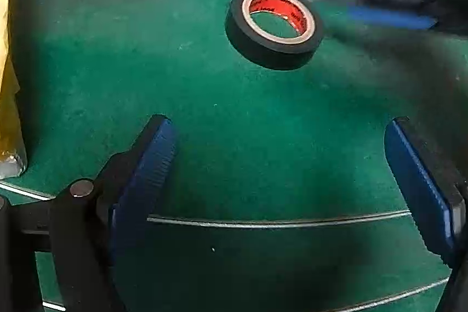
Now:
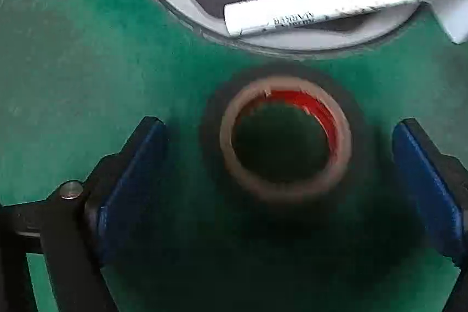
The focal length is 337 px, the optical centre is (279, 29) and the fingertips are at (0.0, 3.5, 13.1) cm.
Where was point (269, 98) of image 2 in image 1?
[266, 5]
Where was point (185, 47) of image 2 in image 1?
out of view
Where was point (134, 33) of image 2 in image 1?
out of view
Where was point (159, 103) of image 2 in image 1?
[196, 0]
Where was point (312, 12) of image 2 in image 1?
out of view
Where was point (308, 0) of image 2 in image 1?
out of view
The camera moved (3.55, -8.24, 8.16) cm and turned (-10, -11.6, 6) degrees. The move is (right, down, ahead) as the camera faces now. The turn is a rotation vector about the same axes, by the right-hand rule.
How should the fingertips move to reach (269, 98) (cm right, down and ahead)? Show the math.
Same point in image 1: (266, 5)
Lens distortion: small
Without the rotation = (266, 5) rotated by (10, 11.6, -6) degrees = (330, -58)
Parallax in y = -58 - 98 = -156 px
Pixels from centre = -58 - 29 = -87 px
Depth = (focal length * move down - pixels from centre * move ahead) / parallax = (337 * (-8.24) - (-87) * 8.16) / (-156) = (-2776.88 - (-709.92)) / (-156) = -2066.96 / (-156) = 13.2 cm
Right of the camera = (x - centre x) * depth / focal length = (269 - 279) * 13.2 / 337 = -0.4 cm
Down from the camera = (y - centre y) * depth / focal length = (98 - 29) * 13.2 / 337 = 2.7 cm
Offset = (right, down, depth) - fingertips = (-0.4, 2.7, 13.2) - (0.0, 3.5, 13.1) = (-0.4, -0.8, 0.1) cm
Between the fingers? yes
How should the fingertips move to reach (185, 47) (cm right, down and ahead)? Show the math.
Same point in image 1: out of view, so can't triangulate
Estimated depth ≈ 14.8 cm
Right of the camera ≈ -4.3 cm
Down from the camera ≈ 0.8 cm
Offset = (right, down, depth) - fingertips = (-4.3, 0.8, 14.8) - (0.0, 3.5, 13.1) = (-4.3, -2.7, 1.7) cm
Between the fingers? no
